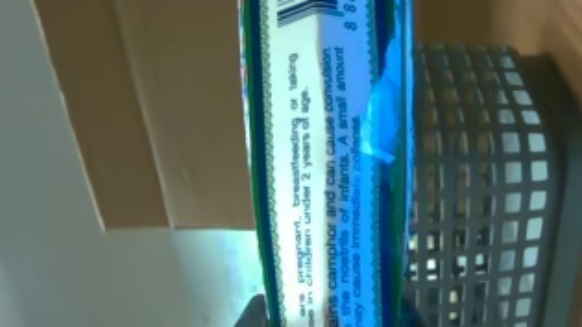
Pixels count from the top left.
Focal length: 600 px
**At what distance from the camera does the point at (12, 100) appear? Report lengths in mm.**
2899

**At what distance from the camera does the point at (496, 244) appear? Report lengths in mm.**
542

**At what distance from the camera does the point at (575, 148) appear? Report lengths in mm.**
502

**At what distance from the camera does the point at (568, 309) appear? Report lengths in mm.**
599

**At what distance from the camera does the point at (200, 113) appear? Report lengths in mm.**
1099

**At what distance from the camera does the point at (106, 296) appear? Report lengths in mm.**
3447

